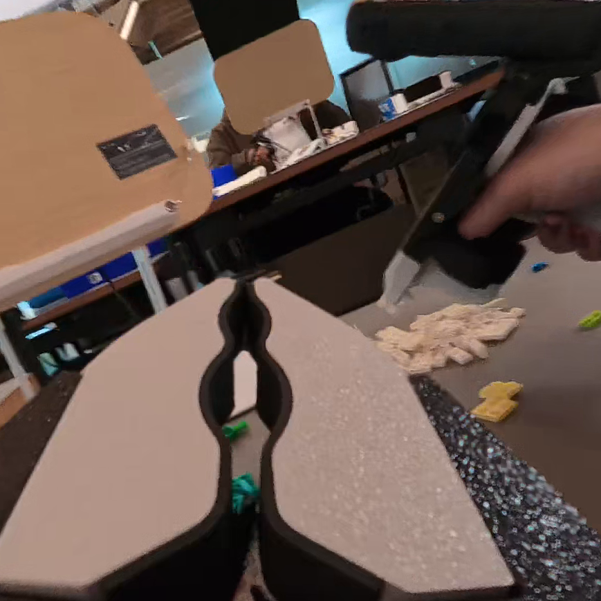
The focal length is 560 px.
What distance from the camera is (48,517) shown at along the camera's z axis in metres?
0.07

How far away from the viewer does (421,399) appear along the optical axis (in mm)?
92

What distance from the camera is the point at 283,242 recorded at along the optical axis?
1.99m

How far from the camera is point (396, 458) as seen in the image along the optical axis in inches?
3.17

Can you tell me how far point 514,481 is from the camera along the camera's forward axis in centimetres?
7.9

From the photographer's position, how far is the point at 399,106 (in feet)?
6.94

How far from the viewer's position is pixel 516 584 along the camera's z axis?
6.6cm
